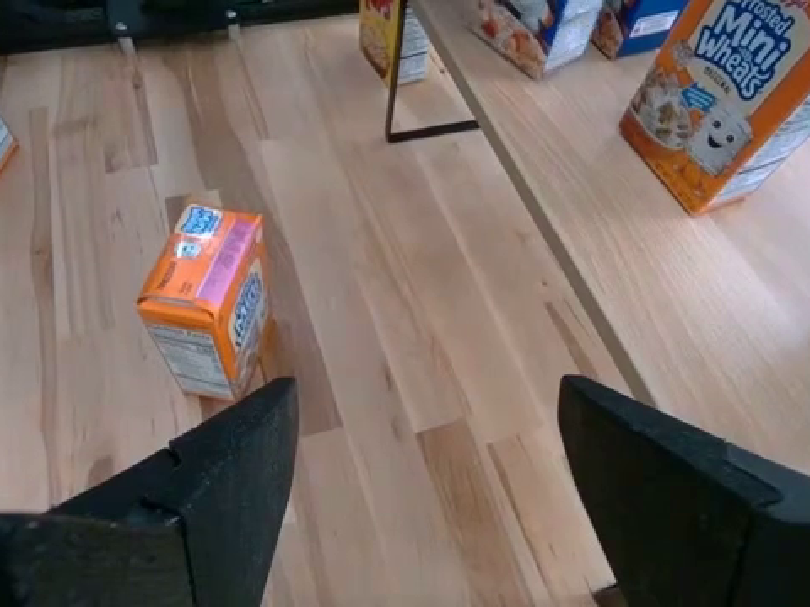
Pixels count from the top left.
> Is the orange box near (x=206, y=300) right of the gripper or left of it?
left
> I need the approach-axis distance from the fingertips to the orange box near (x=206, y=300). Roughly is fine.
~16 centimeters
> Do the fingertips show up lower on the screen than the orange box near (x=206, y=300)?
yes
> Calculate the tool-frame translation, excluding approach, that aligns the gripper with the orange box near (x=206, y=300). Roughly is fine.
10 centimeters to the left, 4 centimeters down
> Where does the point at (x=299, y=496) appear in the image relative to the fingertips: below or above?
below
